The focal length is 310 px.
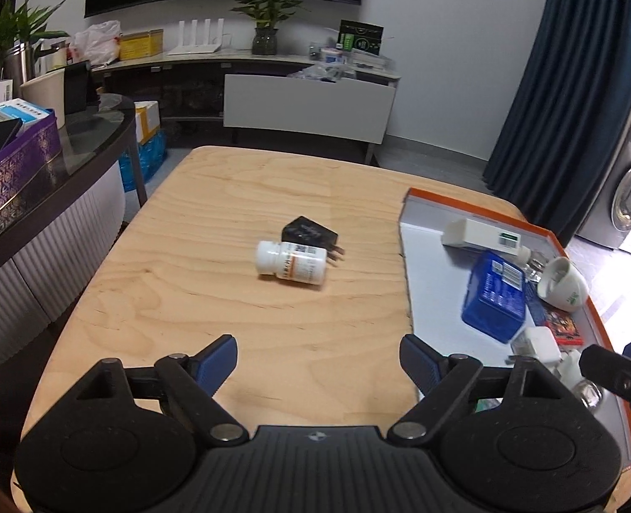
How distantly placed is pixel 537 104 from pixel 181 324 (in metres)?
1.57

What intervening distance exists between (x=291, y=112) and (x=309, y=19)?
1.927 ft

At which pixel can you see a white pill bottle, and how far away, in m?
(290, 262), 0.254 m

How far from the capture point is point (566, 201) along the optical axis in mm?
896

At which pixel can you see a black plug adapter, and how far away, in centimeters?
[310, 236], 29.2 centimeters

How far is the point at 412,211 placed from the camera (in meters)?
0.35

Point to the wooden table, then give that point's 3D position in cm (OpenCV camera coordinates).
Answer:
[205,275], at (-9.9, 1.7, 26.5)

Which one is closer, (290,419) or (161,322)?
(290,419)

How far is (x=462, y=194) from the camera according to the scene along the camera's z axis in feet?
1.54

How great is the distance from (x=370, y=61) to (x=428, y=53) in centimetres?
36.0

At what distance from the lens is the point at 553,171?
996 millimetres

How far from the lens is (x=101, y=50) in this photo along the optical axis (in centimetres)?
86.1

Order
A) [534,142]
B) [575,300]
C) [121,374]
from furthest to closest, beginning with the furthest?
[534,142] → [575,300] → [121,374]

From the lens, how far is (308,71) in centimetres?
96.4

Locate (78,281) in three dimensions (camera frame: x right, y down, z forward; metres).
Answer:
(-0.362, 0.034, 0.370)

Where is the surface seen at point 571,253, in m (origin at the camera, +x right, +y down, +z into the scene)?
(1.291, -0.030, 1.169)

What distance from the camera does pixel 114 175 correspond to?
1.589ft

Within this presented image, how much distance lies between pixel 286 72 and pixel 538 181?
44.51 inches

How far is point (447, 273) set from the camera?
31.0 centimetres

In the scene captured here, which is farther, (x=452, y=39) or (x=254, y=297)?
(x=452, y=39)

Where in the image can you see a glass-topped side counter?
[59,159]
